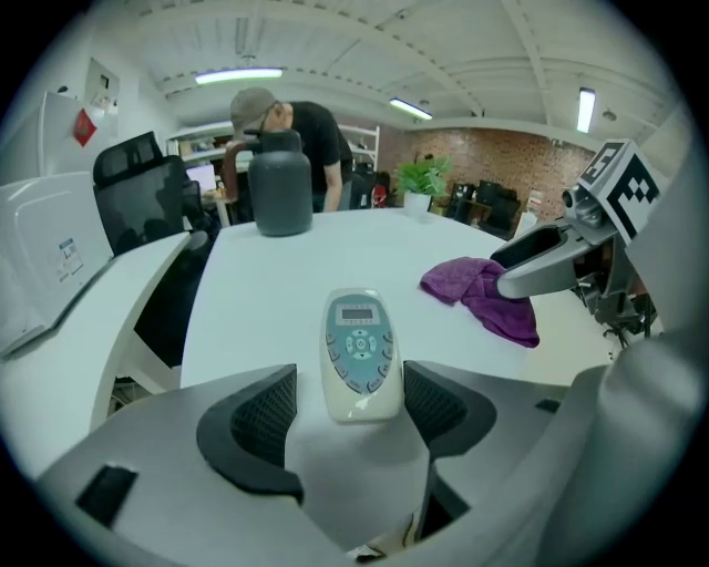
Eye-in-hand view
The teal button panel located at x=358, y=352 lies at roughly 10 centimeters from the camera.
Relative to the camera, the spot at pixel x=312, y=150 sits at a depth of 63 centimeters.
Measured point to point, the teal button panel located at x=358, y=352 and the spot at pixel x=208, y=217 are 246 centimeters apart.
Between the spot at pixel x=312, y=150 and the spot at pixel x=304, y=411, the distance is 88 centimeters.
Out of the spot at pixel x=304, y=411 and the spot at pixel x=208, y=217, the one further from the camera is the spot at pixel x=208, y=217.
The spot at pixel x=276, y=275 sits 21 centimeters from the camera.
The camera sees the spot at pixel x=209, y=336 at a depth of 12 centimeters.
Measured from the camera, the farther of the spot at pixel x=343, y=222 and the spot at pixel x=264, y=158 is the spot at pixel x=343, y=222.
